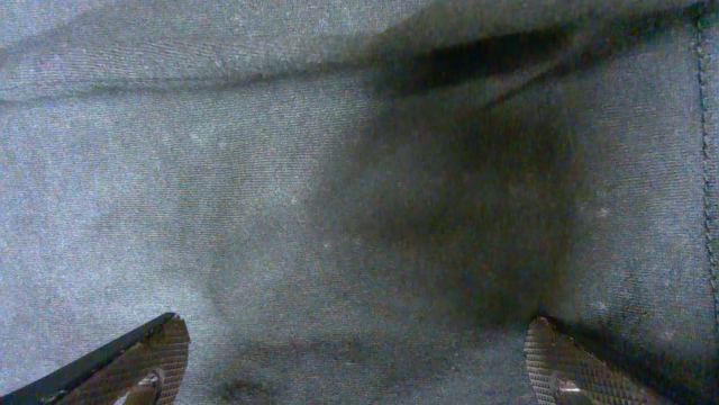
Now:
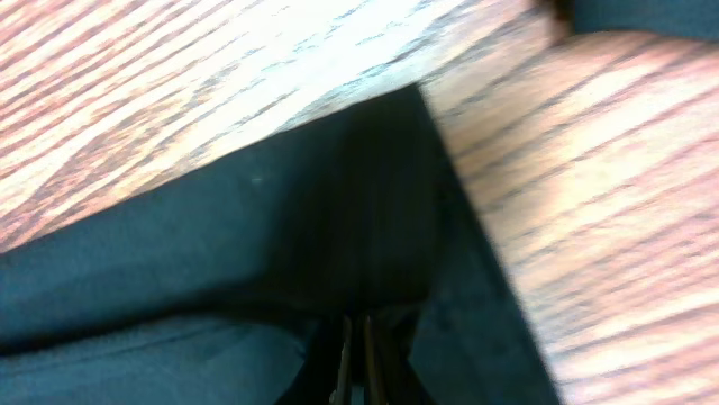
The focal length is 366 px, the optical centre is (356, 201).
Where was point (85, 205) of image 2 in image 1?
out of view
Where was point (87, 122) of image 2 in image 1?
out of view
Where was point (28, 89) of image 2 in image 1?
out of view
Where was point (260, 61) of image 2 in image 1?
out of view
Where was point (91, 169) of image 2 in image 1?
out of view
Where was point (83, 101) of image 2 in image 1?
out of view
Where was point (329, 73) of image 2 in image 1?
out of view
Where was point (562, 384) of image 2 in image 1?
out of view
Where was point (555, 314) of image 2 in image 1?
out of view
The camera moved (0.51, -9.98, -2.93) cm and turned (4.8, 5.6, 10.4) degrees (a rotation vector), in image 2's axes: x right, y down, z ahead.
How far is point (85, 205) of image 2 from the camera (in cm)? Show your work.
Same point in image 1: out of view, so can't triangulate
Estimated depth ≈ 11.4 cm
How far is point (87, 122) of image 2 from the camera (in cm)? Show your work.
Same point in image 1: out of view, so can't triangulate
Estimated depth ≈ 10.9 cm
